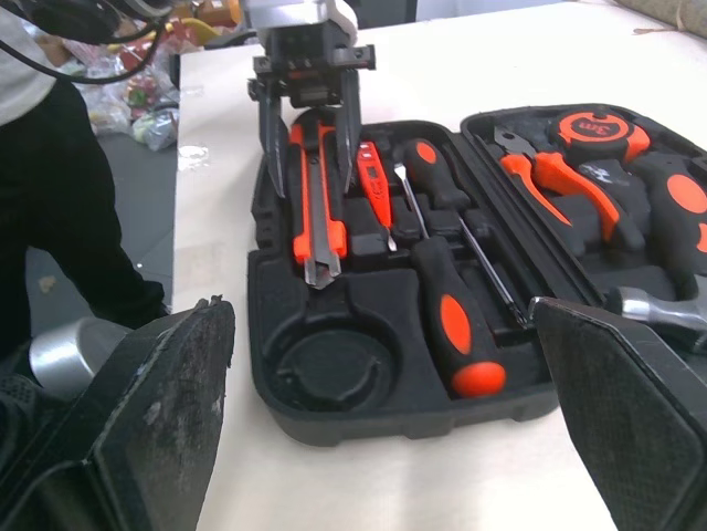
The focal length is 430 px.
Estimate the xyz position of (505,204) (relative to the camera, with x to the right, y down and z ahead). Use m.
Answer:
(0.088, -0.036, 0.254)

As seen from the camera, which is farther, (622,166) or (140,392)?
(622,166)

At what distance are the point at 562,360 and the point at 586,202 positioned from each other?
20.1 centimetres

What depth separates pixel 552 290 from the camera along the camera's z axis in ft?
0.661

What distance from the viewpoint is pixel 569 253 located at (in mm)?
215

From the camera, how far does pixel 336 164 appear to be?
28.4 centimetres

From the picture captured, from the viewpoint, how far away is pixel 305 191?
0.267 meters

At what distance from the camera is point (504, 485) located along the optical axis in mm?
161

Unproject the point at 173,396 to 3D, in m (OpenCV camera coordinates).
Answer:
(-0.028, 0.020, 0.066)

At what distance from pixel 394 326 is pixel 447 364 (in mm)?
29

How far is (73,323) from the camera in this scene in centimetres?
35.3

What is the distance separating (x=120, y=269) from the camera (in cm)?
80.9

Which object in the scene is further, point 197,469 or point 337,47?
point 337,47

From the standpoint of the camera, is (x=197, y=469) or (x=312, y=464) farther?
(x=312, y=464)

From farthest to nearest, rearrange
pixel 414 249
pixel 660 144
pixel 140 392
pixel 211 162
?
pixel 211 162 → pixel 660 144 → pixel 414 249 → pixel 140 392

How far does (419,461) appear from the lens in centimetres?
17.0

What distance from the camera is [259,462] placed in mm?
175

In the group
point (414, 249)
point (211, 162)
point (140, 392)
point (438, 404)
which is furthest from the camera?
point (211, 162)

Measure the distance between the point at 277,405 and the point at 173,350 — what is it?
0.109 m

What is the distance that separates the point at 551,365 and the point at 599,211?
0.622 ft

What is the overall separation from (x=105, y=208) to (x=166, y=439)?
2.416ft

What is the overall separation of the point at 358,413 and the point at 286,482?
40 mm

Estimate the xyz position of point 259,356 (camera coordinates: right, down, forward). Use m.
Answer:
(-0.042, 0.039, 0.187)
